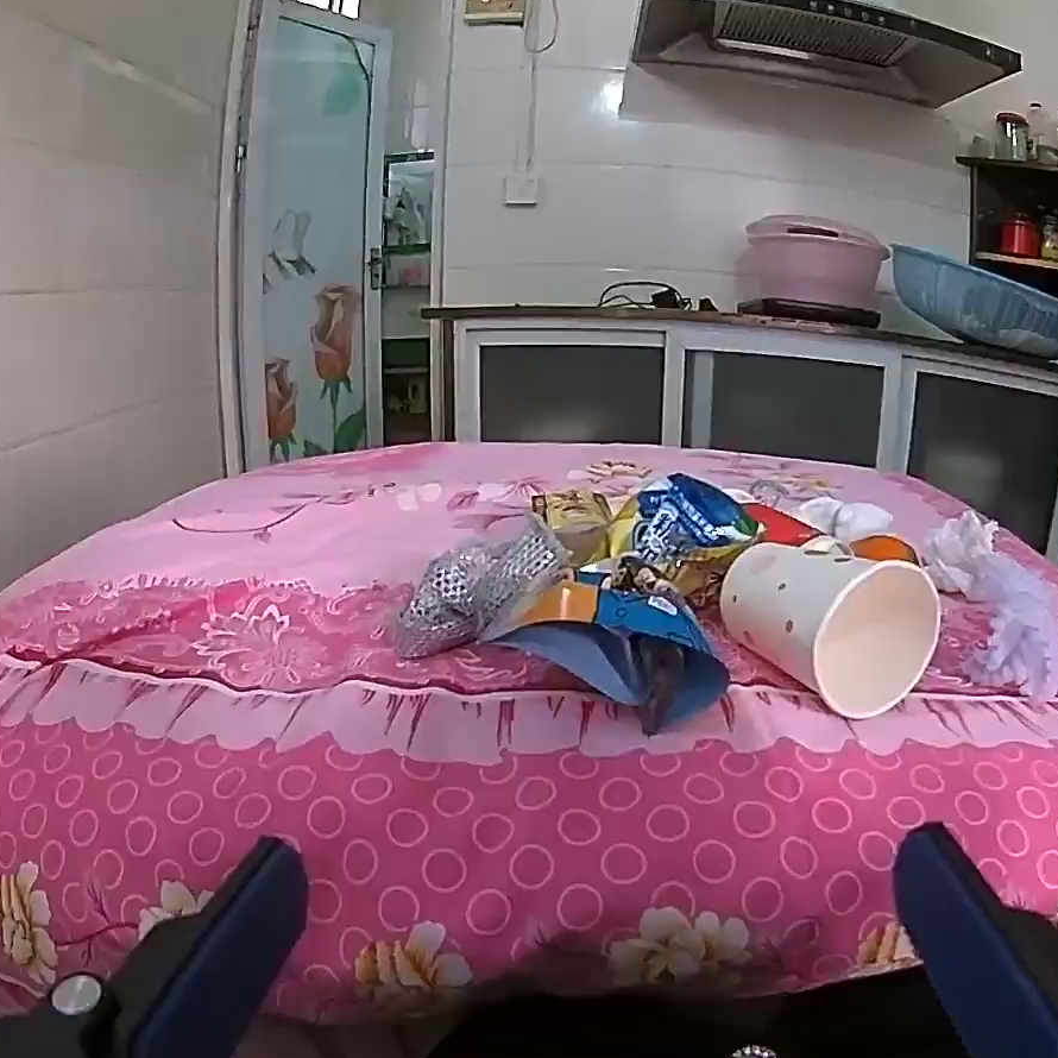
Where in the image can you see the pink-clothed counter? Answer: [483, 814]
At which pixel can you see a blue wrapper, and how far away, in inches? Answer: [625, 648], 10.6 in
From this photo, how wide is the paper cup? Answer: 2.3 in
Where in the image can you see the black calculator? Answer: I don't see a black calculator.
